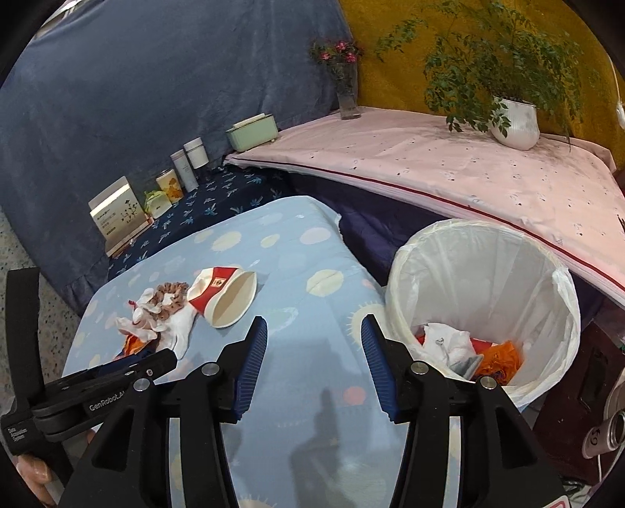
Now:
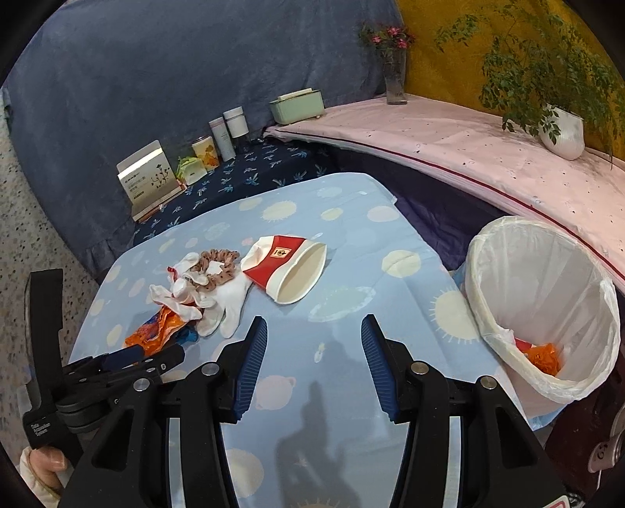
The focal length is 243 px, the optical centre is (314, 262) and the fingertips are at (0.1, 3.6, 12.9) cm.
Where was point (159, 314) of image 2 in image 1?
[125, 341]
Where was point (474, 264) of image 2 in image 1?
[394, 276]
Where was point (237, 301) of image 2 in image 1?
[186, 326]
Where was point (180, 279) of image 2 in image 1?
[138, 308]
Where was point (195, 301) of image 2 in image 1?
[151, 326]
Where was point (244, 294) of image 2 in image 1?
[191, 320]
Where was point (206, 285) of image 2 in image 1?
[159, 314]
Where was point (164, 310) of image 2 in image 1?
[128, 336]
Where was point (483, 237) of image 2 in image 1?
[409, 246]
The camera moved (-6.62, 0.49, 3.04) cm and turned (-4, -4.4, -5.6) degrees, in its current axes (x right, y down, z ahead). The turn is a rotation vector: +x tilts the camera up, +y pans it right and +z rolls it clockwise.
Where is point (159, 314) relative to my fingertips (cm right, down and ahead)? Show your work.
In image 1: (125, 341)
Lens distortion: too large to triangulate
Estimated depth ≈ 24.4 cm
Right of the camera ≈ -18.6 cm
Down from the camera ≈ 6.2 cm
Offset = (right, down, depth) - fingertips = (-18.6, 6.2, 24.4) - (0.1, 3.6, 12.9) = (-18.7, 2.6, 11.5) cm
If I closed now, would that point be between the fingertips? no
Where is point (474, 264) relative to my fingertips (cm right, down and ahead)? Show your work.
In image 1: (394, 276)
Lens distortion: too large to triangulate
Estimated depth ≈ 22.1 cm
Right of the camera ≈ 17.3 cm
Down from the camera ≈ 0.2 cm
Offset = (right, down, depth) - fingertips = (17.3, 0.2, 22.1) - (0.1, 3.6, 12.9) = (17.2, -3.4, 9.2) cm
If I closed now, would that point be between the fingertips? no
